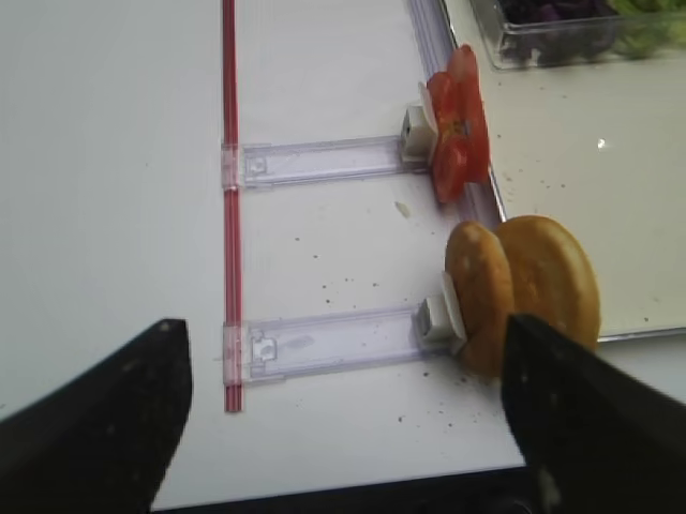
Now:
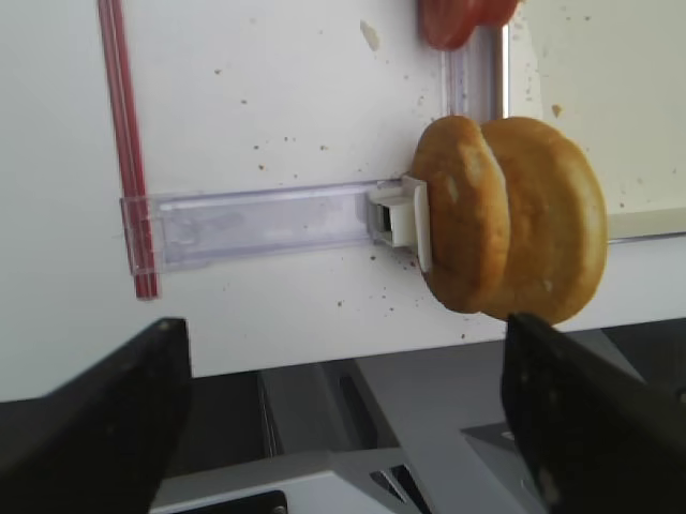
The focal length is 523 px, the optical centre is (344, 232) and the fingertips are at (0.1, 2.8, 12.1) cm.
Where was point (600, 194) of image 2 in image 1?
[574, 238]
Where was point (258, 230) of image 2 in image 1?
[326, 348]
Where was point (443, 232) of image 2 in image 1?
[467, 301]
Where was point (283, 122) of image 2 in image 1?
[344, 268]
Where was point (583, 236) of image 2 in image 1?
[569, 267]
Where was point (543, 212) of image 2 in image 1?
[540, 269]
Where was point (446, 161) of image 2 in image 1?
[460, 249]
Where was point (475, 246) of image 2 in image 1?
[486, 287]
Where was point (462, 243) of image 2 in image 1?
[479, 295]
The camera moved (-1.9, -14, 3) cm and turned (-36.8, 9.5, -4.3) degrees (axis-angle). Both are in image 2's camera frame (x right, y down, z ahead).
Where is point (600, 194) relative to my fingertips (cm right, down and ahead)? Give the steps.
Same point in image 1: (574, 238)
Lens distortion: small
Corrected for the turn = (574, 238) rotated by (36.8, -9.5, 4.3) degrees = (524, -118)
Shift in y = -118 − 194 = -312 px
Pixels from centre = -118 − 232 = -350 px
Depth = (focal length × move down − pixels from centre × move ahead) / shift = (523 × (-14) − (-350) × 3) / (-312) = (-7322 − (-1050)) / (-312) = -6272 / (-312) = 20.1 cm
Right of the camera ≈ 9.7 cm
Down from the camera ≈ -1.4 cm
Offset = (right, down, depth) − fingertips = (9.7, -1.4, 20.1) − (0.1, 2.8, 12.1) = (9.6, -4.2, 8.0) cm
Between the fingers? no
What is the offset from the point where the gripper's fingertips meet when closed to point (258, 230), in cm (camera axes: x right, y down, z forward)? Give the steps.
Same point in image 1: (326, 348)
Lens distortion: small
Corrected for the turn = (326, 348) rotated by (36.8, -9.5, 4.3) degrees = (234, -12)
Shift in y = -12 − 230 = -242 px
Pixels from centre = -12 − 232 = -244 px
Depth = (focal length × move down − pixels from centre × move ahead) / shift = (523 × (-14) − (-244) × 3) / (-242) = (-7322 − (-732)) / (-242) = -6590 / (-242) = 27.2 cm
Right of the camera = (x − centre x) × depth / focal length = (258 − 344) × 27.2 / 523 = -4.5 cm
Down from the camera = (y − centre y) × depth / focal length = (230 − 232) × 27.2 / 523 = -0.1 cm
Offset = (right, down, depth) − fingertips = (-4.5, -0.1, 27.2) − (0.1, 2.8, 12.1) = (-4.6, -2.9, 15.1) cm
Between the fingers? no
